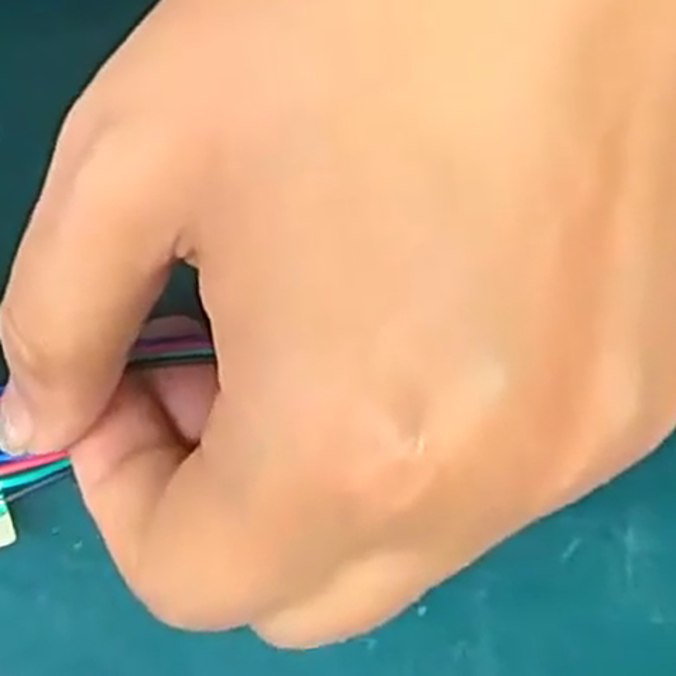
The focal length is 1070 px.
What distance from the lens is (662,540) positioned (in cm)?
19.9

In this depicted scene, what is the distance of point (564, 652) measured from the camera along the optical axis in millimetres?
192

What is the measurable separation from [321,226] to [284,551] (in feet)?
0.132

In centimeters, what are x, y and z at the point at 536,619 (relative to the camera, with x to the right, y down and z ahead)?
(3.3, 4.7, 19.2)

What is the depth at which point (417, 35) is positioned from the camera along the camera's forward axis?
0.123 metres

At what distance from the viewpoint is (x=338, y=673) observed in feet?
0.615

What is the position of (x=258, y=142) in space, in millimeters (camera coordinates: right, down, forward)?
(-9, -23, 123)

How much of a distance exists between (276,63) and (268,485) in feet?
0.161

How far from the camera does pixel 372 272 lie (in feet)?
0.394

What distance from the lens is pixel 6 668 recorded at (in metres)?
0.180

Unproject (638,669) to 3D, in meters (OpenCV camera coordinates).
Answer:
(0.049, 0.055, 0.193)

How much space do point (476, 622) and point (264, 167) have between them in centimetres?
10.1

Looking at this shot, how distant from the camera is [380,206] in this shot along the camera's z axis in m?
0.120

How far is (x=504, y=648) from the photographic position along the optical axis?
0.624 ft

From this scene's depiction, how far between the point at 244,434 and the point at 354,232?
2.7 centimetres

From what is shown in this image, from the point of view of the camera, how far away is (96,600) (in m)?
0.184
